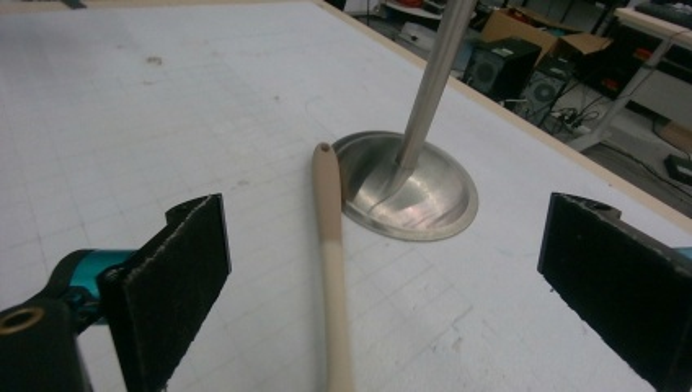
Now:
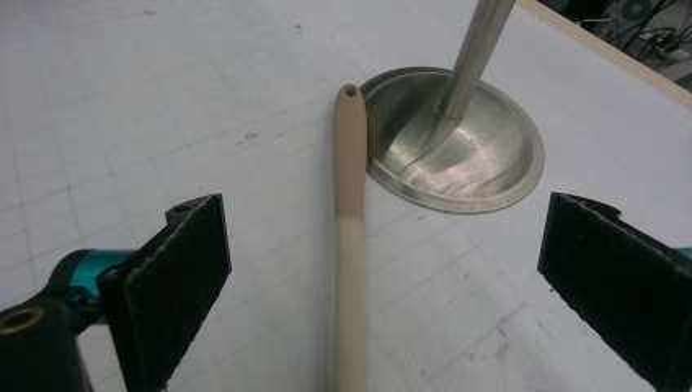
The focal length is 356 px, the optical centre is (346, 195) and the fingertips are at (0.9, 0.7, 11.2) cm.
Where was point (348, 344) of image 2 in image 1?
[337, 337]
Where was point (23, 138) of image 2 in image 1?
[37, 182]
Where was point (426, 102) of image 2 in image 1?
[385, 157]
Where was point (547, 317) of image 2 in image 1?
[489, 317]
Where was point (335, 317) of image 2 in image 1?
[325, 319]
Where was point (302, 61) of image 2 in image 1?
[282, 124]
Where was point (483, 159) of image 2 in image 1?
[432, 200]
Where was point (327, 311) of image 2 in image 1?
[316, 317]
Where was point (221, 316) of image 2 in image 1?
[226, 324]
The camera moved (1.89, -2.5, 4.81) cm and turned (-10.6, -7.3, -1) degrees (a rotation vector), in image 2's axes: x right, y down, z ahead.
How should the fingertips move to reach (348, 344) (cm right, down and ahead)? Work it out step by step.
Same point in image 1: (337, 337)
Lens distortion: small
With the camera's turn undone = (337, 337) rotated by (10.6, 7.3, 1) degrees = (380, 266)
Disparity in y = 266 - 344 = -78 px
Pixels from centre = 266 - 195 = 71 px
Depth = (focal length * move down - pixels from centre * move ahead) / disparity = (356 * (-2.5) - 71 * 4.81) / (-78) = (-890 - 341.51) / (-78) = -1231.51 / (-78) = 15.8 cm
Right of the camera = (x - centre x) * depth / focal length = (348 - 346) * 15.8 / 356 = 0.1 cm
Down from the camera = (y - centre y) * depth / focal length = (344 - 195) * 15.8 / 356 = 6.6 cm
Offset = (right, down, depth) - fingertips = (0.1, 6.6, 15.8) - (0.9, 0.7, 11.2) = (-0.8, 5.9, 4.6) cm
Between the fingers? no
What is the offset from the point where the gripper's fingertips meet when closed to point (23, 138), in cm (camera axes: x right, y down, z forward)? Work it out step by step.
Same point in image 1: (37, 182)
Lens distortion: small
With the camera's turn undone = (37, 182) rotated by (10.6, 7.3, 1) degrees = (104, 114)
Disparity in x = 104 - 23 = 81 px
Pixels from centre = 104 - 346 = -242 px
Depth = (focal length * move right - pixels from centre * move ahead) / disparity = (356 * 1.89 - (-242) * 4.81) / 81 = (672.84 - (-1164.02)) / 81 = 1836.86 / 81 = 22.7 cm
Right of the camera: about -20.8 cm
Down from the camera: about -3.7 cm
Offset = (right, down, depth) - fingertips = (-20.8, -3.7, 22.7) - (0.9, 0.7, 11.2) = (-21.7, -4.4, 11.5) cm
Between the fingers? no
